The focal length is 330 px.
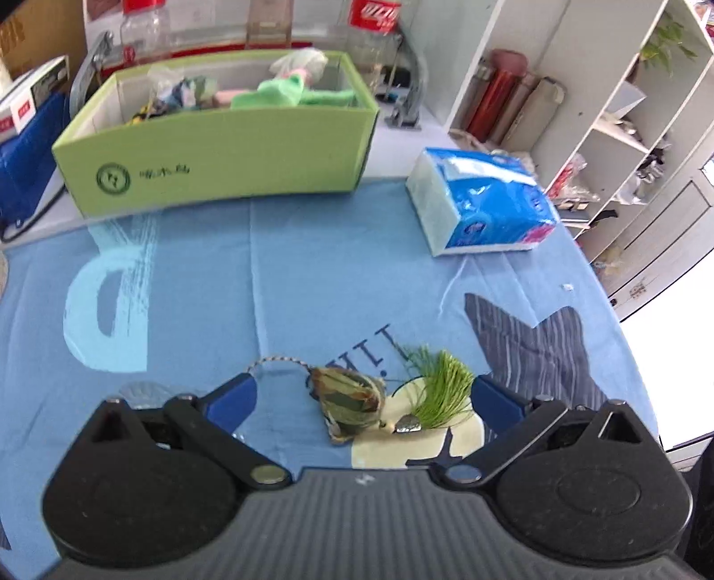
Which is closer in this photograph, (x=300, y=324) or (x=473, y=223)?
(x=300, y=324)

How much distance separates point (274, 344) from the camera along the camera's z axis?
23.1cm

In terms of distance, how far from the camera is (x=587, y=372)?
0.912ft

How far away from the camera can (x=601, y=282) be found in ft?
4.062

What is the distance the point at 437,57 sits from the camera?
0.389 metres

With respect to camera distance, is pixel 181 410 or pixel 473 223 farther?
pixel 473 223

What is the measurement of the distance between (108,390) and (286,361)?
0.142 meters

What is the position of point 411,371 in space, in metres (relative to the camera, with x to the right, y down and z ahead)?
(0.032, 0.056, 0.244)

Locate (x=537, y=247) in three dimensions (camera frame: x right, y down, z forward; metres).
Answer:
(0.198, -0.057, 0.352)

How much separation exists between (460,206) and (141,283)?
273 mm

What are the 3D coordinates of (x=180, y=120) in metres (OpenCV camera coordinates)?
(-0.136, -0.128, 0.188)

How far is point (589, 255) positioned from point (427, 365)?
1.240 m

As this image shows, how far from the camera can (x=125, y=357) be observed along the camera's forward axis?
0.643 feet

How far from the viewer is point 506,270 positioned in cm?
31.9

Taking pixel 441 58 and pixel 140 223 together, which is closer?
pixel 140 223

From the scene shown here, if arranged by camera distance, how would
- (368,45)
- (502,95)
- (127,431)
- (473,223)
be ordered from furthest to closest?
(502,95) > (368,45) > (473,223) > (127,431)

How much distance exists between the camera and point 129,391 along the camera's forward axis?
0.185m

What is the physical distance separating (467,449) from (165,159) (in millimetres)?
323

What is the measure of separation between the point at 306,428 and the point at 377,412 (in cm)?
5.3

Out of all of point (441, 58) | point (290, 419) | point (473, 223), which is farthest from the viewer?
point (441, 58)

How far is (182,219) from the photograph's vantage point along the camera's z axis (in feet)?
0.867

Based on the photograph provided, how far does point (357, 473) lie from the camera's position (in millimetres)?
60

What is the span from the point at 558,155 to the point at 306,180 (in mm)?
566
